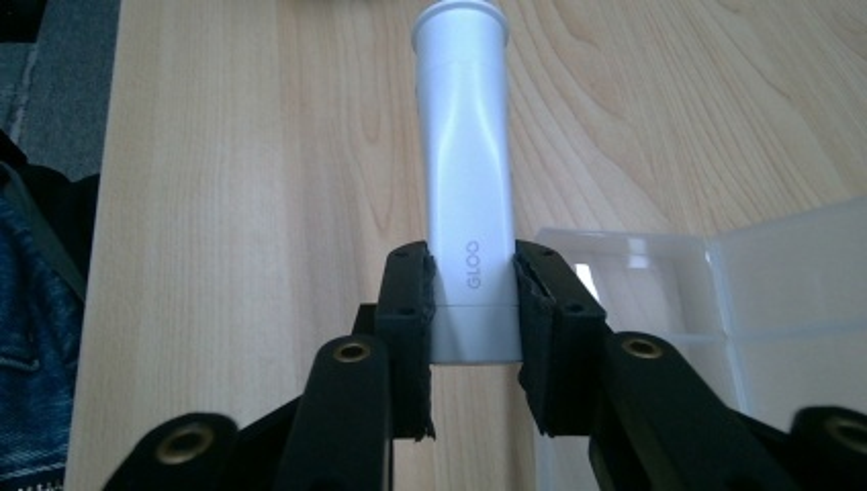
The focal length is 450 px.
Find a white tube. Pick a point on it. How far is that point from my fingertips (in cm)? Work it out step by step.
Where the fingertips would meet: pixel (467, 271), depth ≈ 11.2 cm
White tube: pixel (461, 29), depth ≈ 11.4 cm
Forward = object depth - fingertip depth = 11.4 - 11.2 = 0.2 cm
Right of the fingertips ≈ -0.2 cm
Down from the fingertips ≈ -6.2 cm
Straight-line distance = √(forward² + right² + down²) = √(0.2² + (-0.2)² + (-6.2)²) = 6.2 cm
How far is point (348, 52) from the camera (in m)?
0.24
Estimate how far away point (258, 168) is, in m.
0.21
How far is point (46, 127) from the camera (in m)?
0.91
